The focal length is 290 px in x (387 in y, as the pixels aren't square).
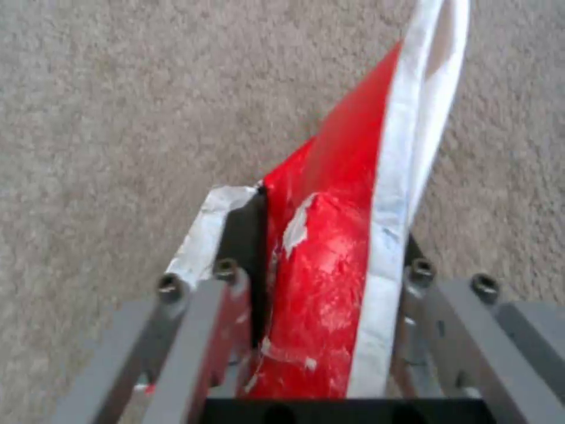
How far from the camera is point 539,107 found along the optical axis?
0.150m

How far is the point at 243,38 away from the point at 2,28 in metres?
0.116

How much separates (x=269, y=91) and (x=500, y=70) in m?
0.126

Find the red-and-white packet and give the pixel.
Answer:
(329,282)

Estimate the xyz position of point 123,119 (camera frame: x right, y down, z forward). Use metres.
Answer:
(-0.075, -0.033, 0.133)

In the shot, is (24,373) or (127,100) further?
(127,100)

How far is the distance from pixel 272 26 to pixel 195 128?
0.058 metres

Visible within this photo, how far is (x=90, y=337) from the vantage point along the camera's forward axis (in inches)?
4.52

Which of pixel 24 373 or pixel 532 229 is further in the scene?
pixel 532 229

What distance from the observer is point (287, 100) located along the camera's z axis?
141 mm

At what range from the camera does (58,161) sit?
128 millimetres

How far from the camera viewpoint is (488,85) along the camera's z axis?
15.1 cm

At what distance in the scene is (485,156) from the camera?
0.143 m

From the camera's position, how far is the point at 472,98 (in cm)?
14.8

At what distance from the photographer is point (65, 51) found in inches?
5.42

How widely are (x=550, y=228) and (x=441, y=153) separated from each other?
5.9cm

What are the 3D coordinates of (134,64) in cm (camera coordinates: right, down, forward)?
(-7.3, -5.5, 13.9)
